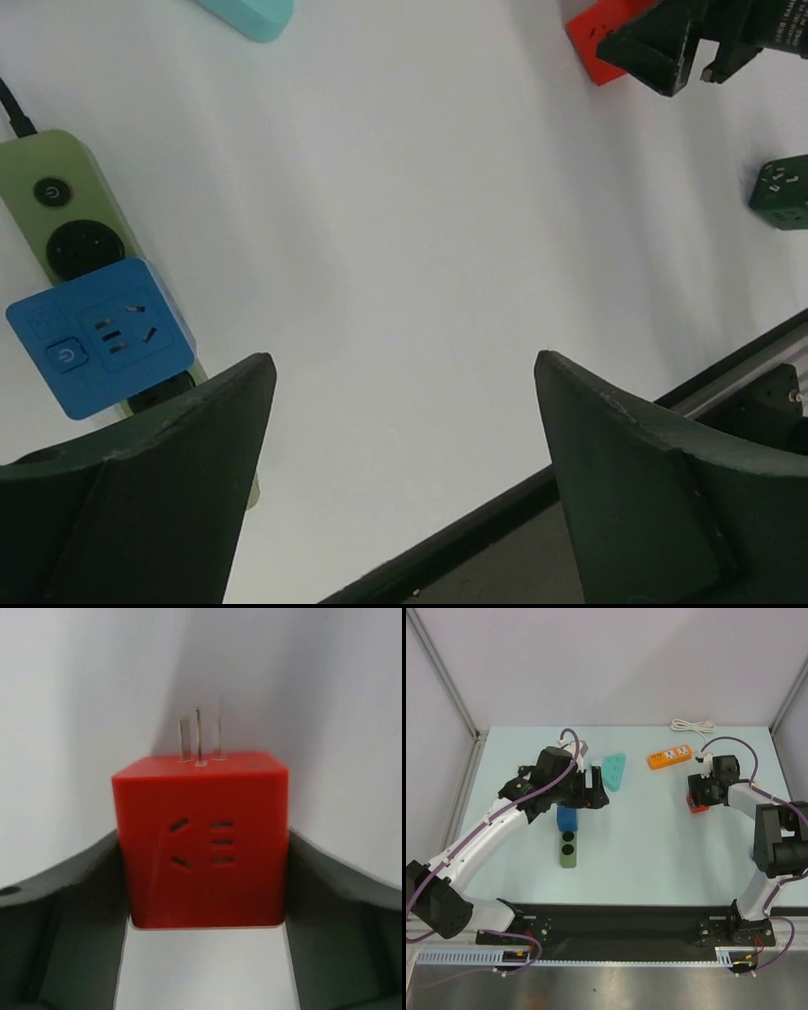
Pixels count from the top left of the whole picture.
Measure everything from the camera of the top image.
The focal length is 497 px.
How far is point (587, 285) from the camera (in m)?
0.434
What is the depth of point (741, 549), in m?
0.060
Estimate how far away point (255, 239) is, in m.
0.325
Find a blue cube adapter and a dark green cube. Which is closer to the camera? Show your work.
Blue cube adapter: at (98, 337), depth ≈ 22.2 cm
Dark green cube: at (783, 191), depth ≈ 48.6 cm
Depths: 22.2 < 48.6
Answer: blue cube adapter
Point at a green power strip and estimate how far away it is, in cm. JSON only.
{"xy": [62, 187], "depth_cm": 26.1}
